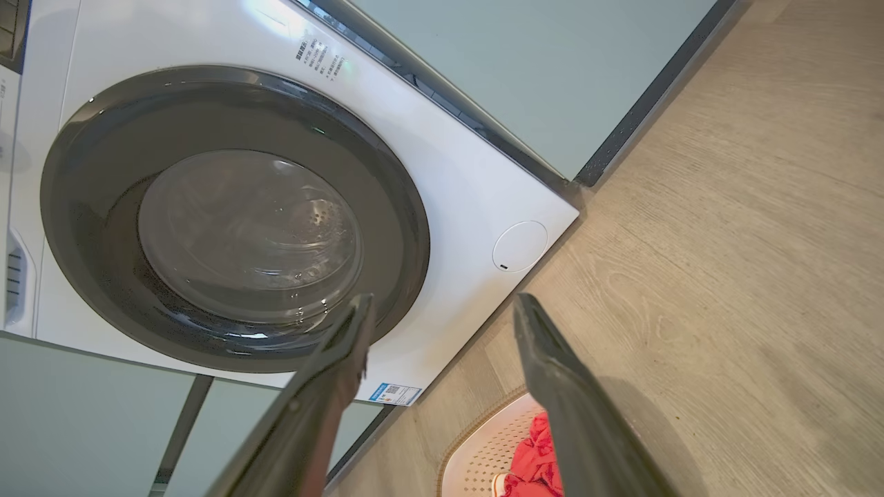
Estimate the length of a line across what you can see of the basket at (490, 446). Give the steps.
True span ≈ 7.6 cm
Edges: (469, 434), (511, 459)
Apparent span = √((511 - 469)² + (459 - 434)²) = 49 px
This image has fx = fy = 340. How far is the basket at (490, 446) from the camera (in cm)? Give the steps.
Depth = focal length × true span / apparent span = 340 × 7.6 / 49 = 52.7 cm
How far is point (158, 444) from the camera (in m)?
0.686
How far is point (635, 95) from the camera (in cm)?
55.3
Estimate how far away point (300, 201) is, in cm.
50.3
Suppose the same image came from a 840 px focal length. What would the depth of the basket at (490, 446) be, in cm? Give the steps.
Depth = focal length × true span / apparent span = 840 × 7.6 / 49 = 130.3 cm
